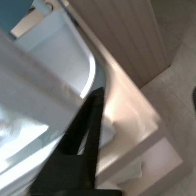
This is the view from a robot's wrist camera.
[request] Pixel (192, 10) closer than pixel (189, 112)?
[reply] no
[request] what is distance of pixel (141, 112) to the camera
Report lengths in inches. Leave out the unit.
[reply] 16.4
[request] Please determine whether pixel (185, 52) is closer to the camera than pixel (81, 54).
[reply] no
